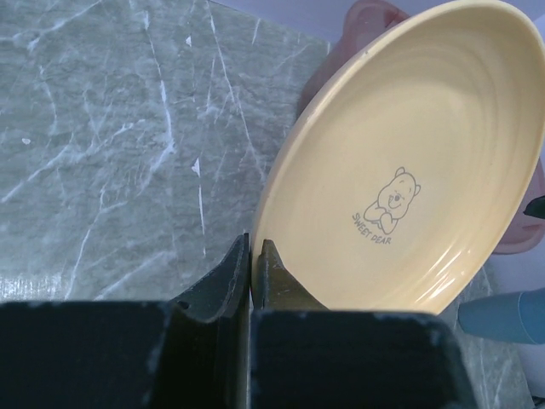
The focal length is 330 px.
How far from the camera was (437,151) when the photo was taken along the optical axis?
0.615 ft

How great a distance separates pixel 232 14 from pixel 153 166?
0.304 m

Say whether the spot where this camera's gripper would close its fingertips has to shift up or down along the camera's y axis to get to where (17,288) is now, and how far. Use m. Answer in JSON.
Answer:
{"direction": "down", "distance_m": 0.056}

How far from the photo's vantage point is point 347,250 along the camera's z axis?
18.6 cm

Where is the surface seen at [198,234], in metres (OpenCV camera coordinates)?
(-0.085, 0.033, 0.393)

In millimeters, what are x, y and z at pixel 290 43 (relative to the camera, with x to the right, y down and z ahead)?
(34, -283, 577)

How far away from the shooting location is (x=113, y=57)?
1.341ft

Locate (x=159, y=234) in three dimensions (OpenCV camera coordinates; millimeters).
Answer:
(-124, 31, 371)

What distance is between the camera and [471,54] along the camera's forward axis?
0.502ft

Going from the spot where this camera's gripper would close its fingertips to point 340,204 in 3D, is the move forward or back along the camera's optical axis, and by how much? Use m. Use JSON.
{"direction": "forward", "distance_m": 0.019}

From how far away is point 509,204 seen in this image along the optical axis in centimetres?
21.5

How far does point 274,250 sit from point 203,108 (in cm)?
36.8

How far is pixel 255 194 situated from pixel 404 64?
0.319 m

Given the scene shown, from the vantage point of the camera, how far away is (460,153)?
0.645ft

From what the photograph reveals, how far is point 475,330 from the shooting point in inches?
21.69

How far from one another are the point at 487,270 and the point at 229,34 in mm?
650

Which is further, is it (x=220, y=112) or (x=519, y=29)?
(x=220, y=112)

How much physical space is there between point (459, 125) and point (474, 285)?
21.77 inches

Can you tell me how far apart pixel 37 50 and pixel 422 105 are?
0.411m

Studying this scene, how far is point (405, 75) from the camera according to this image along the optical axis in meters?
0.149

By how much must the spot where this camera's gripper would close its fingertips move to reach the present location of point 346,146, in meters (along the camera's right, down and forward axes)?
(0.040, -0.045, 0.004)

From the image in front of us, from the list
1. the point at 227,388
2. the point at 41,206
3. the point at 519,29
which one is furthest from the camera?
the point at 41,206

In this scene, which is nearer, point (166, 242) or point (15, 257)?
point (15, 257)

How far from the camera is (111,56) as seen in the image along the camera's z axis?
408mm

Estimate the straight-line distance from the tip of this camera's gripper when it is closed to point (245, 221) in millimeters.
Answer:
281

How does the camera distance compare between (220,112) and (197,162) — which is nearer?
(197,162)

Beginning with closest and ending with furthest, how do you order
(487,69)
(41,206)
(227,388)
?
(227,388) < (487,69) < (41,206)
